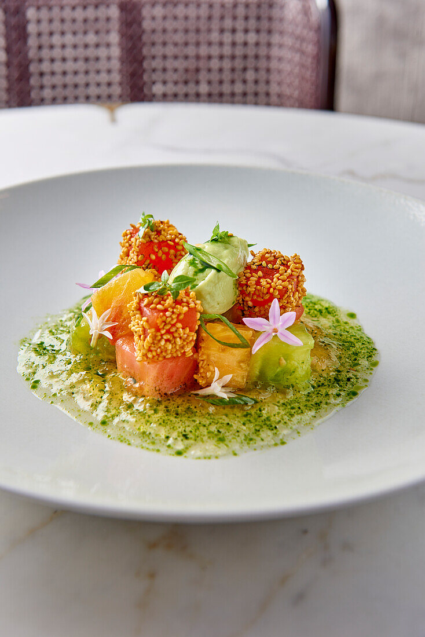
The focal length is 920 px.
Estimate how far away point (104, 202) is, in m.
0.521
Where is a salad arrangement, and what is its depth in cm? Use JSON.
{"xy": [199, 346], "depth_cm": 38.2}
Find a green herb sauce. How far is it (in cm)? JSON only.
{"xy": [189, 412], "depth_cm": 37.3}
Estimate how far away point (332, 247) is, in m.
0.496
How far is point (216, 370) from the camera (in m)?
0.378
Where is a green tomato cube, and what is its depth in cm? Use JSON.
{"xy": [283, 361], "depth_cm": 38.6}
